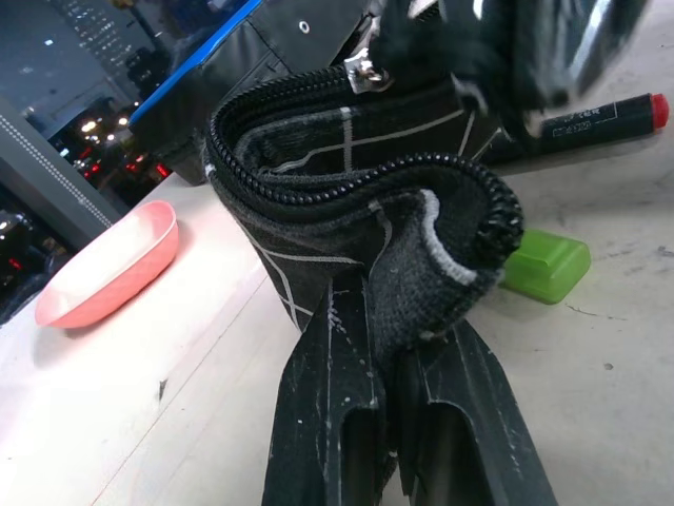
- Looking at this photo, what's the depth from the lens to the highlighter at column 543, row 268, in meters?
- Close to 0.153 meters.
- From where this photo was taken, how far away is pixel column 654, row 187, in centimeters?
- That's 17.0 centimeters.
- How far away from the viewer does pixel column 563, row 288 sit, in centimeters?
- About 15.1 centimeters from the camera.
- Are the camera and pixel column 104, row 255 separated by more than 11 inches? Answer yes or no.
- Yes.
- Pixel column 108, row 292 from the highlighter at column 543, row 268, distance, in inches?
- Around 12.5 inches.
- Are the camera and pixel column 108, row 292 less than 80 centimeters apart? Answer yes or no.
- Yes.
